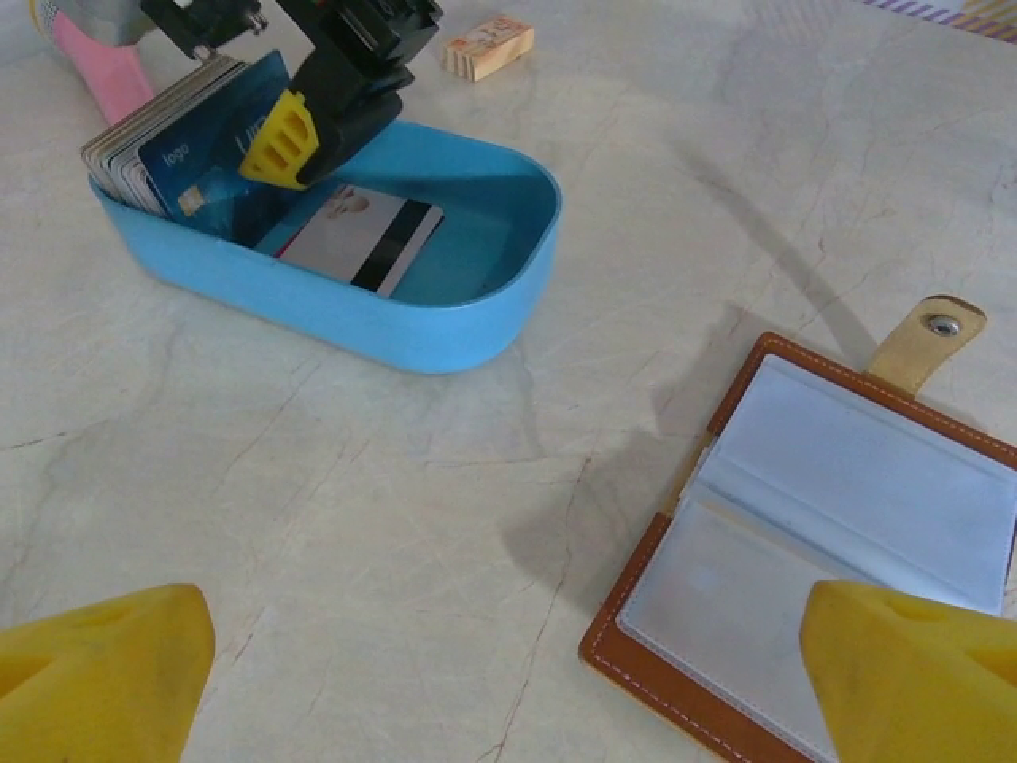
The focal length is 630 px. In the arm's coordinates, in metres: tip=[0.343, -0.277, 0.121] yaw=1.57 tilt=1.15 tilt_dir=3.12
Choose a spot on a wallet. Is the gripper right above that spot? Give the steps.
Wallet: at (820, 476)
Where the gripper would land: (492, 745)
Offset right in the picture ≈ 0.114 m
Offset up in the picture ≈ 0.079 m
Picture right, in the arm's axes = (cos(yaw), sin(yaw)) = (cos(1.57), sin(1.57)) = (0.001, 1.000)
Picture up, in the arm's axes = (-sin(yaw), cos(yaw)) = (-1.000, 0.001)
Move = offset right · picture right + offset up · picture up = 0.114 · (0.001, 1.000) + 0.079 · (-1.000, 0.001) = (-0.079, 0.114) m
New position = tip + move = (0.343, -0.277) + (-0.079, 0.114) = (0.264, -0.163) m
Length of the move = √((-0.079)² + 0.114²) = 0.139 m
Lined up (within 0.02 m)? 0.139 ≥ 0.02, so no
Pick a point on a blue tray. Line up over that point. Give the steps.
Blue tray: at (461, 305)
Where the gripper would land: (492, 745)
Offset right in the picture ≈ -0.011 m
Offset up in the picture ≈ 0.120 m
Picture right, in the arm's axes = (cos(yaw), sin(yaw)) = (cos(1.57), sin(1.57)) = (0.001, 1.000)
Picture up, in the arm's axes = (-sin(yaw), cos(yaw)) = (-1.000, 0.001)
Move = offset right · picture right + offset up · picture up = -0.011 · (0.001, 1.000) + 0.120 · (-1.000, 0.001) = (-0.120, -0.011) m
New position = tip + move = (0.343, -0.277) + (-0.120, -0.011) = (0.223, -0.288) m
Length of the move = √((-0.120)² + (-0.011)²) = 0.121 m
Lined up before moving (within 0.02 m)? 0.121 ≥ 0.02, so no
